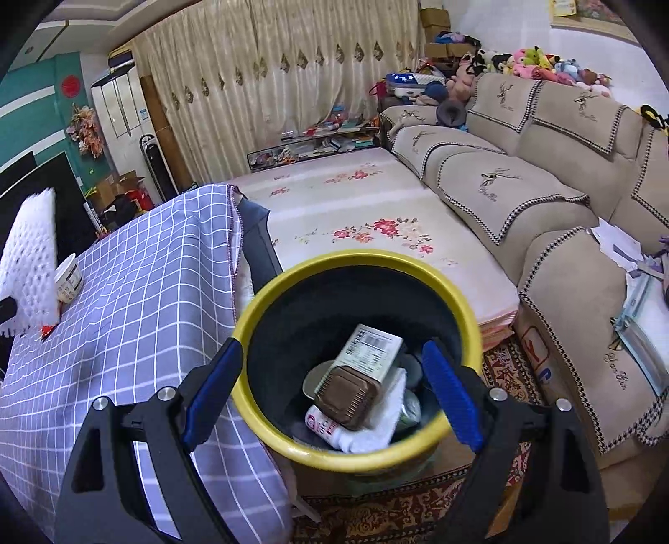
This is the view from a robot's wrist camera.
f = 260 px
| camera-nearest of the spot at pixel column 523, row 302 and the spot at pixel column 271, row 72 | spot at pixel column 523, row 302 |
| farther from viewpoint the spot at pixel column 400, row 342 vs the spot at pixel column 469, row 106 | spot at pixel column 469, row 106 |
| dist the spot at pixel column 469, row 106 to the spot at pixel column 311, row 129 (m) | 1.50 |
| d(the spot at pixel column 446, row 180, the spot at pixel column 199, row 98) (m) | 2.45 |
